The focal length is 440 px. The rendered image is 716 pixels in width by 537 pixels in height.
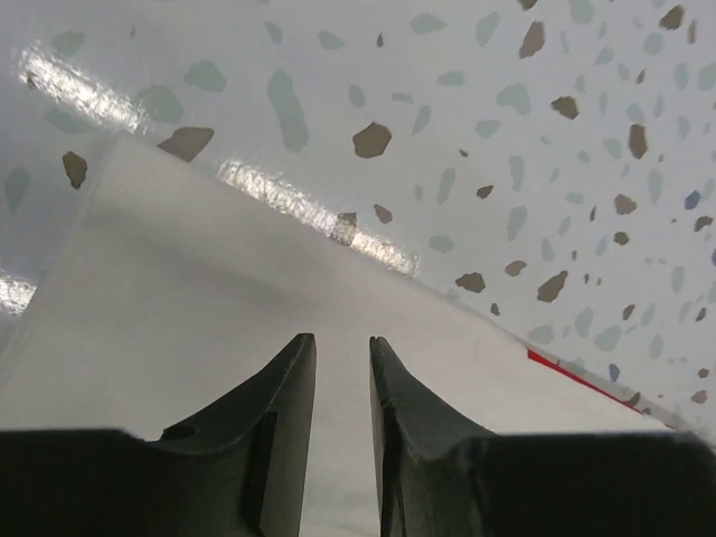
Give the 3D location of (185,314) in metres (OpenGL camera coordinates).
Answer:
(-0.074, -0.017, -0.178)

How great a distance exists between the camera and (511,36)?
211 mm

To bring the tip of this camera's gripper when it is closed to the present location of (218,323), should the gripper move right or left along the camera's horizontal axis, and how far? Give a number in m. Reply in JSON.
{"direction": "left", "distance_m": 0.054}

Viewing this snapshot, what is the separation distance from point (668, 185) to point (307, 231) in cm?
23.9

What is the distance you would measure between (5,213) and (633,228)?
12.50 inches

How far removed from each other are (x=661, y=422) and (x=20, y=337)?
398 millimetres

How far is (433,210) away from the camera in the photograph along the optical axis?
21.3 centimetres

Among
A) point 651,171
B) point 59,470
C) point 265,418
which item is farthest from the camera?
point 651,171

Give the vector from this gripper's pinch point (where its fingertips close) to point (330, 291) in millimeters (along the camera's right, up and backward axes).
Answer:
(-8, 16, -52)

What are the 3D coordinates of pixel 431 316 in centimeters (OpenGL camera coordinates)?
(3.4, -2.3, -22.4)

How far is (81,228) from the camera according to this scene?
6.20 inches

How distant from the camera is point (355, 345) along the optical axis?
21.1cm

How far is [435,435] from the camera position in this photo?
0.069 metres

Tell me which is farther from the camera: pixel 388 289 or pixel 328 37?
pixel 388 289

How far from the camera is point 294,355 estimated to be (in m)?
0.120

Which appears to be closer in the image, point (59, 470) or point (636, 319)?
point (59, 470)

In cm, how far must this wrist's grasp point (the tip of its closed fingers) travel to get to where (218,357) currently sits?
6.8

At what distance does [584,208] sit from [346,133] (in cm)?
15.1

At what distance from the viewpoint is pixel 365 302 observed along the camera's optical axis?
20.8cm

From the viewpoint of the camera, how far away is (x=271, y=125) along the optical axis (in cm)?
17.6

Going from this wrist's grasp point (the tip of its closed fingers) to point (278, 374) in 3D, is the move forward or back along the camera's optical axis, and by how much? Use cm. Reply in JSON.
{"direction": "back", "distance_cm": 4.4}

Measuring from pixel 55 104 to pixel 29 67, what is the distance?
0.012 meters

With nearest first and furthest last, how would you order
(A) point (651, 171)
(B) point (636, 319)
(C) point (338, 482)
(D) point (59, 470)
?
(D) point (59, 470)
(C) point (338, 482)
(A) point (651, 171)
(B) point (636, 319)

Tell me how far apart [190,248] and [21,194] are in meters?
0.058

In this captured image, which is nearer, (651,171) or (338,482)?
(338,482)

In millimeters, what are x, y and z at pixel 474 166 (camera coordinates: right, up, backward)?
(55, 53, -217)

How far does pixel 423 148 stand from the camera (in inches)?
8.04
